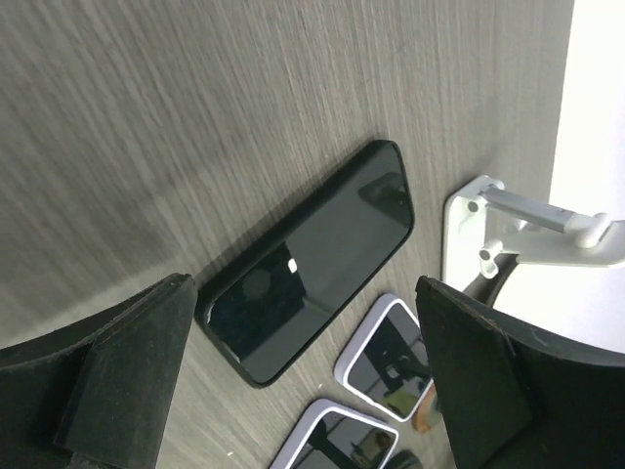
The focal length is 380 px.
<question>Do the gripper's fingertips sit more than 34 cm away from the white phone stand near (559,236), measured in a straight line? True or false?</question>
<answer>false</answer>
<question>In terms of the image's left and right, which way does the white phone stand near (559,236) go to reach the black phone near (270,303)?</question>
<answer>left</answer>
